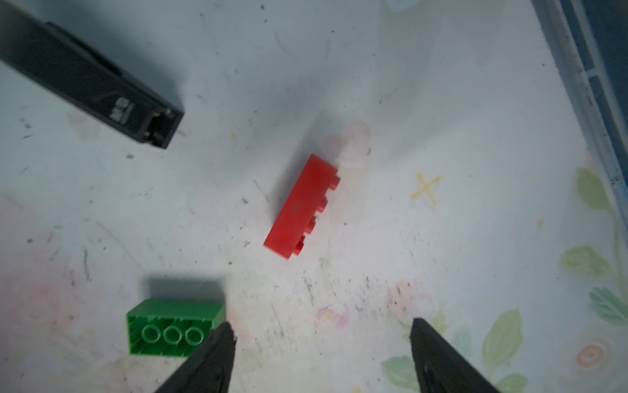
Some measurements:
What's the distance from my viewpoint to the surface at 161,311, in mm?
166

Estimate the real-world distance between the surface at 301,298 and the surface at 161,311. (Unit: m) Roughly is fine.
0.11

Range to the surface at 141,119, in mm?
136

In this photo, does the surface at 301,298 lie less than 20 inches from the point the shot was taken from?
yep

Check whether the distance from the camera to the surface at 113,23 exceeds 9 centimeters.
yep

